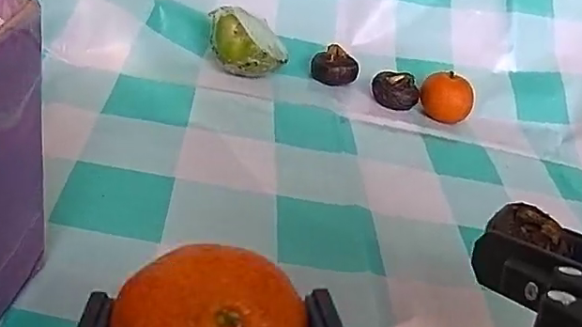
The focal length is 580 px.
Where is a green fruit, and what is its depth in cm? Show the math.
Location: (249, 50)
Endpoints: (248, 12), (248, 76)
Span in the image = 76 - 12 = 64 px
True span ≈ 5.0 cm
Depth = focal length × true span / span in the image = 580 × 5.0 / 64 = 45.3 cm
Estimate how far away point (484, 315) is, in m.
0.265
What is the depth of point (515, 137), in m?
0.445
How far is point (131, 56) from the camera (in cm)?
43.3
